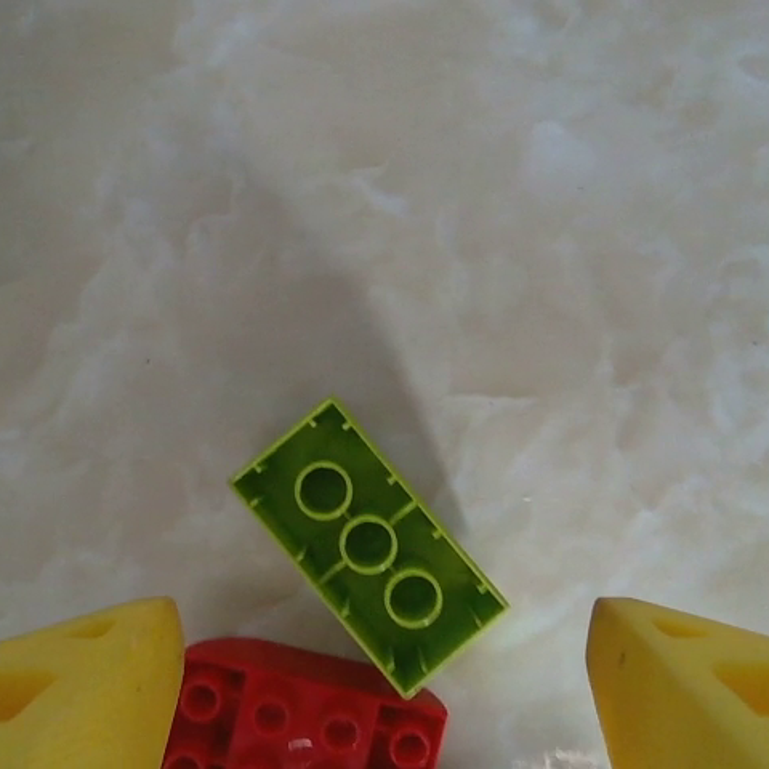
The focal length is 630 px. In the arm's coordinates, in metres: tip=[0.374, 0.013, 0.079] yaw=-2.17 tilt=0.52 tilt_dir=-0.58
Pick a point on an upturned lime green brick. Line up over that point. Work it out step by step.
Upturned lime green brick: at (369, 547)
Spot straight below the gripper: (387, 561)
Offset right in the picture: about -0.004 m
Offset up in the picture: about 0.004 m
Picture right, in the arm's axes = (cos(yaw), sin(yaw)) = (cos(-2.17), sin(-2.17)) = (-0.564, -0.826)
Picture up, in the arm's axes = (-sin(yaw), cos(yaw)) = (0.826, -0.564)
Move = offset right * picture right + offset up * picture up = -0.004 * (-0.564, -0.826) + 0.004 * (0.826, -0.564) = (0.006, 0.001) m
Target = tip + move = (0.374, 0.013) + (0.006, 0.001) = (0.380, 0.014) m
Length of the move = sqrt(0.006^2 + 0.001^2) = 0.006 m
Lined up to begin with (within 0.02 m)? 0.006 < 0.02, so yes
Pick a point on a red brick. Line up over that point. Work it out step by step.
Red brick: at (295, 712)
Spot straight below the gripper: (387, 561)
Offset right in the picture: about -0.021 m
Offset up in the picture: about -0.034 m
Picture right, in the arm's axes = (cos(yaw), sin(yaw)) = (cos(-2.17), sin(-2.17)) = (-0.564, -0.826)
Picture up, in the arm's axes = (-sin(yaw), cos(yaw)) = (0.826, -0.564)
Move = offset right * picture right + offset up * picture up = -0.021 * (-0.564, -0.826) + (-0.034) * (0.826, -0.564) = (-0.016, 0.037) m
Target = tip + move = (0.374, 0.013) + (-0.016, 0.037) = (0.358, 0.050) m
Length of the move = sqrt((-0.016)^2 + 0.037^2) = 0.040 m
Lined up to begin with (within 0.02 m)? 0.040 >= 0.02, so no
